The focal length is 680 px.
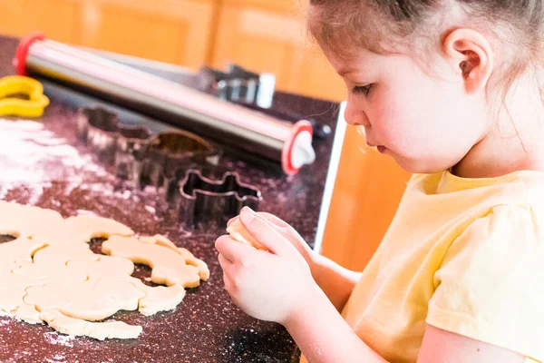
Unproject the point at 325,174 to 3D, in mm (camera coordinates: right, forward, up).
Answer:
(100, 1256, 13)

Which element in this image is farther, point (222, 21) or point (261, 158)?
point (222, 21)

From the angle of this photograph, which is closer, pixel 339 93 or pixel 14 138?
pixel 14 138

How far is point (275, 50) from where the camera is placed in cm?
325

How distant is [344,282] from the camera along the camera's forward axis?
878 millimetres

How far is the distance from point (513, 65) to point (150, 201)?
56 cm

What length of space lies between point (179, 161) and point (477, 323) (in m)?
0.66

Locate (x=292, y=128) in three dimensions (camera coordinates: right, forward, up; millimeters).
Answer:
(36, 1196, 94)

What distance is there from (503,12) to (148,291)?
460 mm

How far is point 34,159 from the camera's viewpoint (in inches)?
41.9

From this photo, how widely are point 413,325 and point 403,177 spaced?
1.58ft

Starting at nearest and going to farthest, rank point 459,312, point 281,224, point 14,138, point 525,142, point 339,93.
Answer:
1. point 459,312
2. point 525,142
3. point 281,224
4. point 14,138
5. point 339,93

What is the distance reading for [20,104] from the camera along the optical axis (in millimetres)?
1266

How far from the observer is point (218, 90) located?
1.56 meters

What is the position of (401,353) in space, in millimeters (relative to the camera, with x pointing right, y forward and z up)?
(133, 695, -176)

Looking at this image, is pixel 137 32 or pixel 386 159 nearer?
pixel 386 159

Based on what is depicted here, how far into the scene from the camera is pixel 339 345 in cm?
65

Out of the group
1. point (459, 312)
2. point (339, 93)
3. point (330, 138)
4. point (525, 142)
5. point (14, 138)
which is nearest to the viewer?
point (459, 312)

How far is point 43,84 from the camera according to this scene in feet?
4.67

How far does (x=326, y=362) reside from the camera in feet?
2.13

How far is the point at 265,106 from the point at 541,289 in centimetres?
106

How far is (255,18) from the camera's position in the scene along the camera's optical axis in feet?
10.5

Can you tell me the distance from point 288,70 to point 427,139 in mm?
2629
